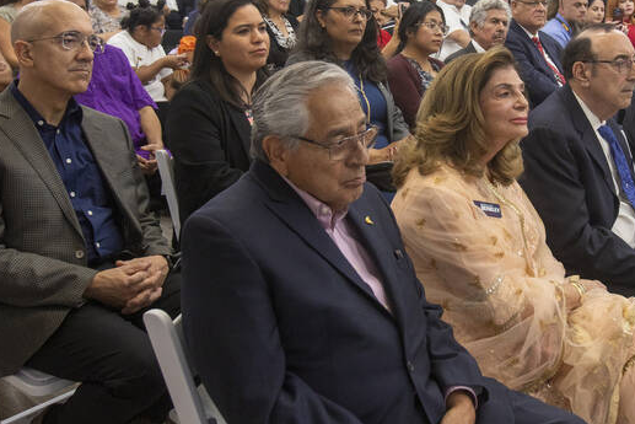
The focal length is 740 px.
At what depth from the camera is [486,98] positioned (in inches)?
72.4

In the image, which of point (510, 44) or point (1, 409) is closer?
point (1, 409)

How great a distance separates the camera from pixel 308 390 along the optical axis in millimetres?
1340

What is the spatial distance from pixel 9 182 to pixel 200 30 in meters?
0.92

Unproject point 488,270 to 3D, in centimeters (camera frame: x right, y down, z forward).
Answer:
(41, 14, 173)

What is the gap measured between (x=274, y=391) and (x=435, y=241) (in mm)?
615

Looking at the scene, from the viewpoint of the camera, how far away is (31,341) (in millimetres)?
1878

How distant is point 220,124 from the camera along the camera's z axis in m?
2.44

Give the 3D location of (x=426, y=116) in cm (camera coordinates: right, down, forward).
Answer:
(29, -25, 192)

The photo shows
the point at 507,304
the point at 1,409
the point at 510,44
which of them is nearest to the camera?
the point at 507,304

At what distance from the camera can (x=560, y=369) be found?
1.80 metres

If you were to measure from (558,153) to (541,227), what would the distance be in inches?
10.6

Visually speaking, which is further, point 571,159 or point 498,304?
point 571,159

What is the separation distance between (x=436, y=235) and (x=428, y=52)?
209 centimetres

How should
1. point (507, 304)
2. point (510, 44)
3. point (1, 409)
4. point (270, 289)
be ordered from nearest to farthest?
point (270, 289)
point (507, 304)
point (1, 409)
point (510, 44)

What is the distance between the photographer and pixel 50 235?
1947 mm

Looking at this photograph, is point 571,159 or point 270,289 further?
point 571,159

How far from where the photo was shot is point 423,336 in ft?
5.03

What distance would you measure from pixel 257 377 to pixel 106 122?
1165 millimetres

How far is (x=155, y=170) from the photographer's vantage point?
3139mm

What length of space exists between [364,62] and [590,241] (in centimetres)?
141

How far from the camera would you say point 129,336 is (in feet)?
6.06

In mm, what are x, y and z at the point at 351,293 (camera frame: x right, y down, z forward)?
(68, 149, 1392)
